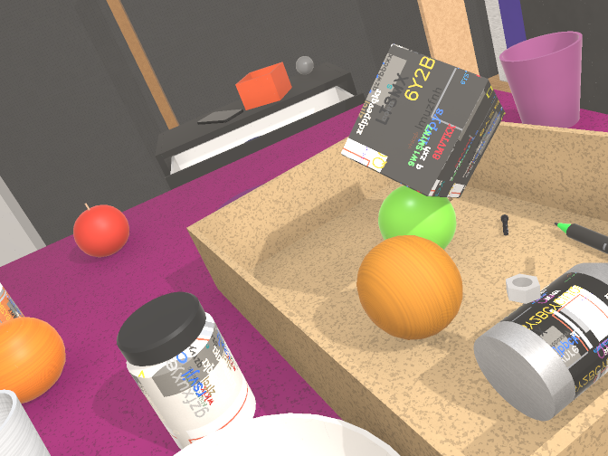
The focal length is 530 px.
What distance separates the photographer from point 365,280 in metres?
0.359

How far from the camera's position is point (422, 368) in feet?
1.163

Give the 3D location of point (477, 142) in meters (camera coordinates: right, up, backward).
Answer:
(0.123, 0.061, -0.390)

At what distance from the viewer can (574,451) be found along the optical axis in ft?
0.669

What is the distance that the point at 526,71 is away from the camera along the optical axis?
552 mm

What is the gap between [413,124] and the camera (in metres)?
0.335

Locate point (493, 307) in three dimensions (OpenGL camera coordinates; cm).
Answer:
(13.2, -5.5, -38.2)

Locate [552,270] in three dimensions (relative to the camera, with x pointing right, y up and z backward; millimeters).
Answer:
(177, -31, -394)

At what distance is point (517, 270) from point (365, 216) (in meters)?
0.186

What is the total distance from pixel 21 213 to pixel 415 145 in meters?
2.420

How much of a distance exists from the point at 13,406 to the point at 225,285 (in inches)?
7.79

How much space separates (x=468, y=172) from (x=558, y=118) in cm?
21.6

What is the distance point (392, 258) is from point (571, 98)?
34.0 centimetres

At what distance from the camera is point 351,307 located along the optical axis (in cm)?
43.6

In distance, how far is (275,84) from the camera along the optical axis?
1.523 meters

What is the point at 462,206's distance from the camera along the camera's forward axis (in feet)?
1.678

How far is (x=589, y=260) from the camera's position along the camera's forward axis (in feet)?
1.282

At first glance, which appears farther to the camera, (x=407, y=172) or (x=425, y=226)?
(x=425, y=226)

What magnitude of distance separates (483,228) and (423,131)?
0.554ft
